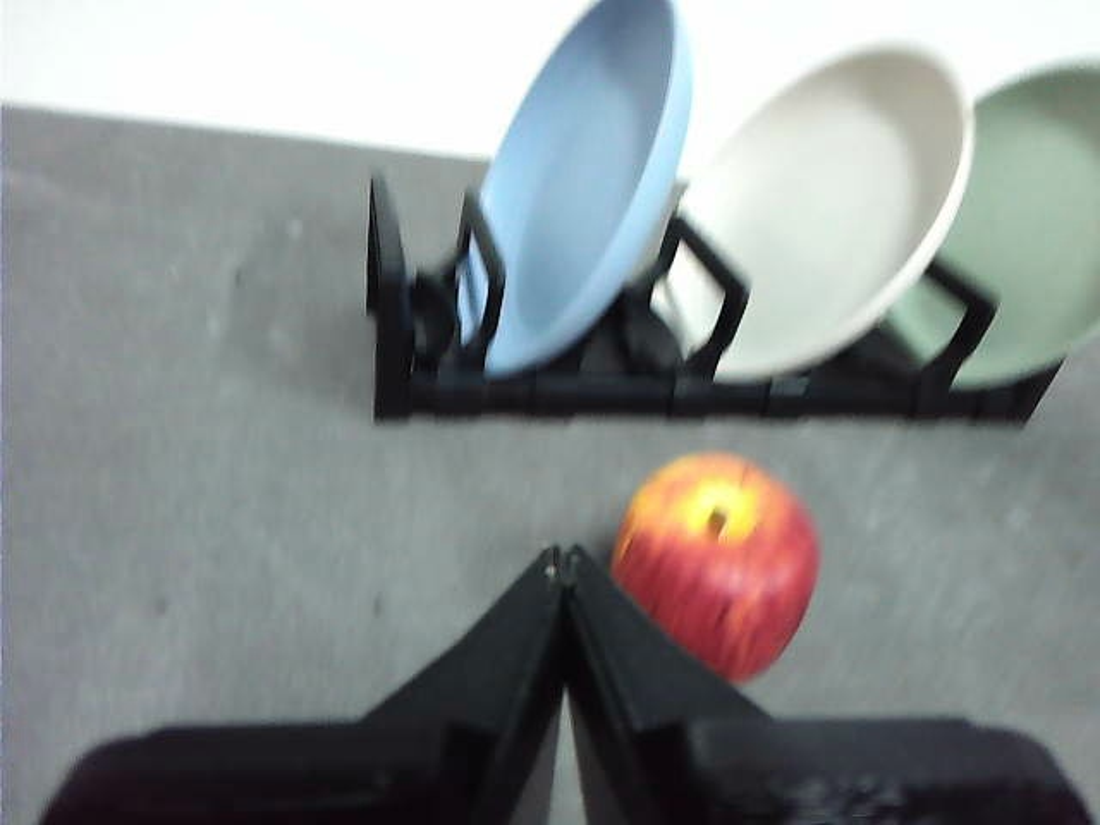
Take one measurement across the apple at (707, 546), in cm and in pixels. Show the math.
Actual span ≈ 7.0 cm
Endpoints: (637, 491), (801, 619)
Span in pixels = √((801 − 637)² + (619 − 491)²) = 208 px
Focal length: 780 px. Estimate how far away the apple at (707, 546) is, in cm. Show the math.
Distance = focal length × actual span ÷ span in pixels = 780 × 7.0 ÷ 208 = 26.2 cm
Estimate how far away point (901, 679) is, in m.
0.30
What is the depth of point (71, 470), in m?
0.32
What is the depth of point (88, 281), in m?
0.44
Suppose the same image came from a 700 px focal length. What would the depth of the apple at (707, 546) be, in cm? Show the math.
Distance = focal length × actual span ÷ span in pixels = 700 × 7.0 ÷ 208 = 23.6 cm
